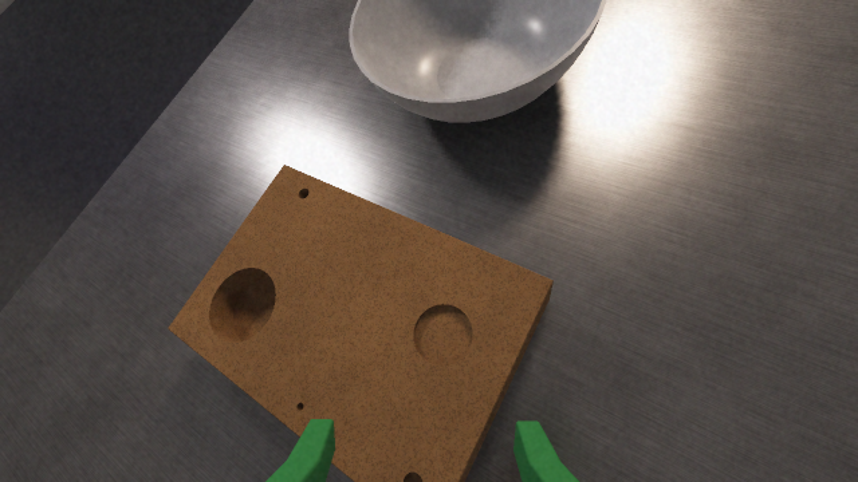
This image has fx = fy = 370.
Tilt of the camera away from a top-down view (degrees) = 26
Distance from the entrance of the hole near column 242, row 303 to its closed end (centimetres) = 2.3
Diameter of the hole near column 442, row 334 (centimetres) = 3.4
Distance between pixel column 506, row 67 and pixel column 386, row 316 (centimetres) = 24.2
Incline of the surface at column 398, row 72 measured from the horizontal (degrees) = 48
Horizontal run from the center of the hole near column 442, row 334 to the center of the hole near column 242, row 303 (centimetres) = 13.9
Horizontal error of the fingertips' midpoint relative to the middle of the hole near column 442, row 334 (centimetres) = 4.5
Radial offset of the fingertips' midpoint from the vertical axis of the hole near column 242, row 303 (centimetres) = 16.1
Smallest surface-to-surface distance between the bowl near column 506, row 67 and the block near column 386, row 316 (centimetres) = 7.3
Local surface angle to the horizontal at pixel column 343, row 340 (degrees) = 0
